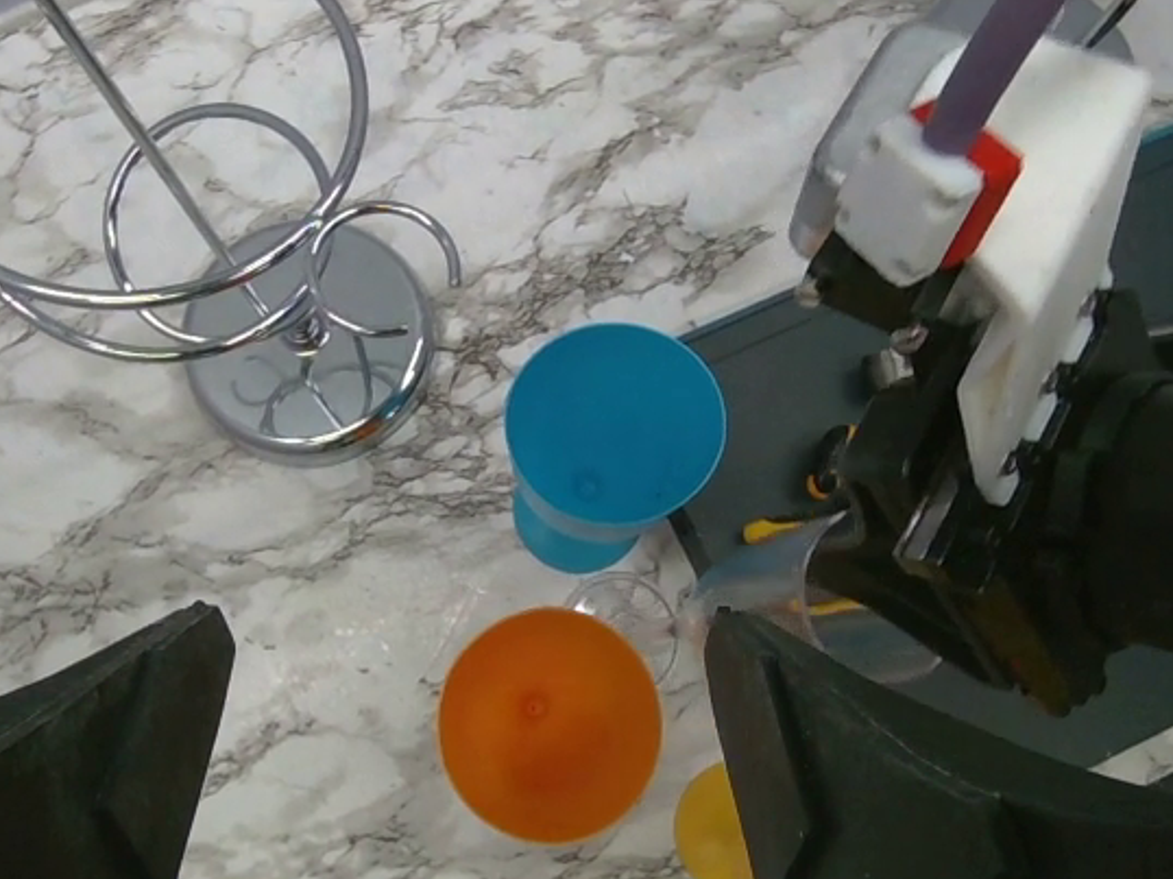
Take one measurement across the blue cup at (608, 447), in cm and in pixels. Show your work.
True size ~ 8.1 cm
Opposite edges: (532, 357), (666, 515)
Size in pixels = sqrt((666 - 532)**2 + (515 - 357)**2) = 207 px
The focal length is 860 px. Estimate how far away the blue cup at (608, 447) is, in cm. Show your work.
Distance = focal length * true size / size in pixels = 860 * 8.1 / 207 = 33.7 cm
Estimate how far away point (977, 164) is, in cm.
12.6
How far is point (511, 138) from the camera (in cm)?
53.1
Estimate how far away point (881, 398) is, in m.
0.186
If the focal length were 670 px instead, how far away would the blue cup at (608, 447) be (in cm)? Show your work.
Distance = focal length * true size / size in pixels = 670 * 8.1 / 207 = 26.2 cm
